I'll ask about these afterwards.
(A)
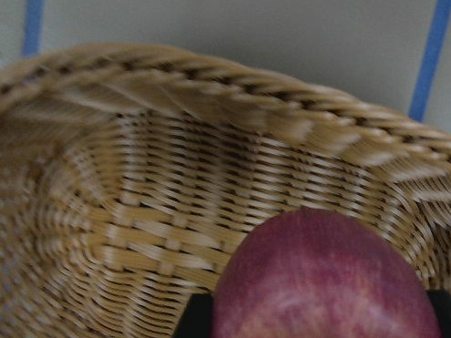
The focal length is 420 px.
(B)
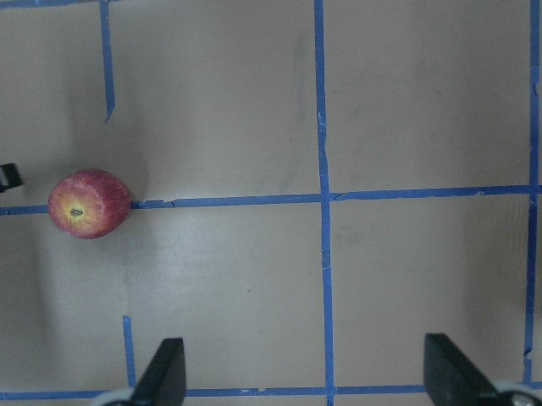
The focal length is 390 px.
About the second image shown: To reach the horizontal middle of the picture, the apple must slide right.
